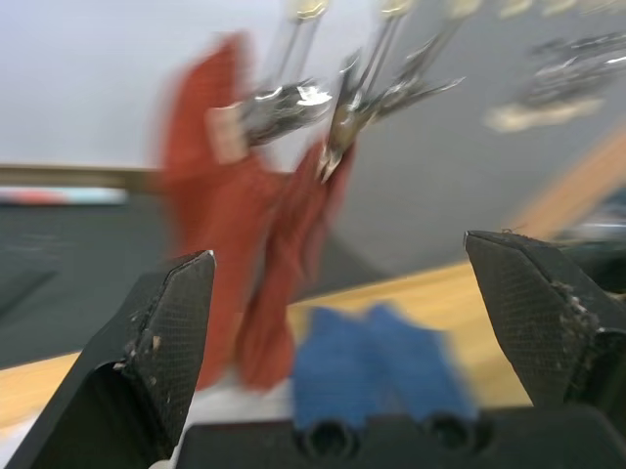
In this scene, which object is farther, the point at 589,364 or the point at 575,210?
the point at 575,210

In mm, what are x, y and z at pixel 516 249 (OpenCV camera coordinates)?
(44, 4, 82)

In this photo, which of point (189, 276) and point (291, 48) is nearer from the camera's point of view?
point (189, 276)

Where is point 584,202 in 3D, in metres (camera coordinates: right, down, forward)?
(0.339, -0.035, 0.473)

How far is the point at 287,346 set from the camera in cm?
25.2

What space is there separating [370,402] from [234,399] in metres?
0.108

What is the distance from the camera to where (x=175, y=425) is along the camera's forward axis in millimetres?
70

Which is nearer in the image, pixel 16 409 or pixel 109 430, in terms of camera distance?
pixel 109 430

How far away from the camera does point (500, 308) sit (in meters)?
0.089

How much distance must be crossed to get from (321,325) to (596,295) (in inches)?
10.86

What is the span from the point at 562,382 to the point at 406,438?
0.035 m

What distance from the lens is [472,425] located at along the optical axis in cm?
5.3

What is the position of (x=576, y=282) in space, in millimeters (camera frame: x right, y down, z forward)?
(48, 9, 69)

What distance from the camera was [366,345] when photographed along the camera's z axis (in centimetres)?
33.3

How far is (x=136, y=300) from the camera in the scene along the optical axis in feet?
0.235

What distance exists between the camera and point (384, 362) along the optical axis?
1.079 ft

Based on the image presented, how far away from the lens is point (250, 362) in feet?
0.827

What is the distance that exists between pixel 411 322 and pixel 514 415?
1.044 ft

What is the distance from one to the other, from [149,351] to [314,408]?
0.245 m

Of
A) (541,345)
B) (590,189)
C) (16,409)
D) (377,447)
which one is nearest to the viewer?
(377,447)

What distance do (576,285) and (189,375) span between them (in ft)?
0.253

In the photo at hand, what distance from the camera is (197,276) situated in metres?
0.093

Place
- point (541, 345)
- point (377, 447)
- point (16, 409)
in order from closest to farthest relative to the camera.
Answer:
point (377, 447), point (541, 345), point (16, 409)
